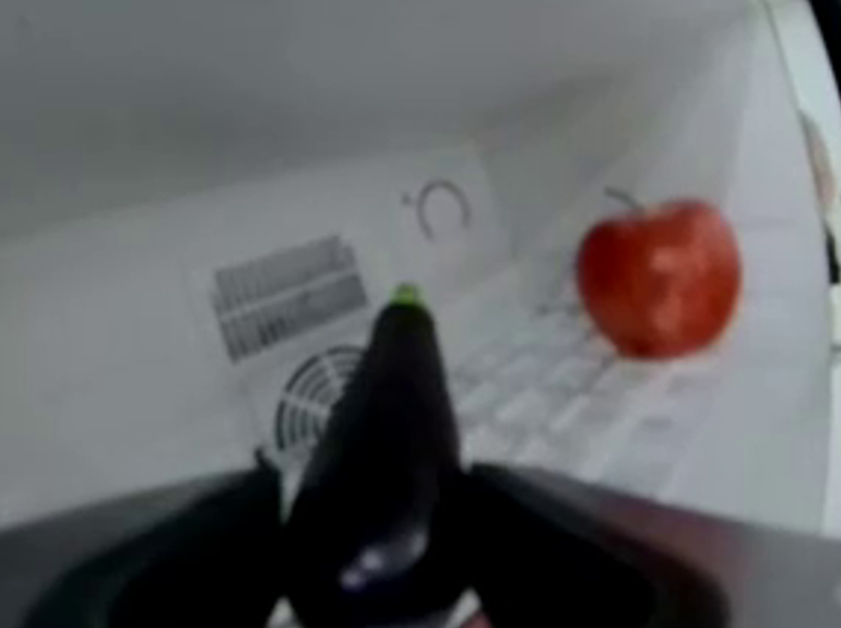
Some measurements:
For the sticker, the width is 46 mm.
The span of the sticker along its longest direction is 85 mm.
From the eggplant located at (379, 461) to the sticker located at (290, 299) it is 150 mm.
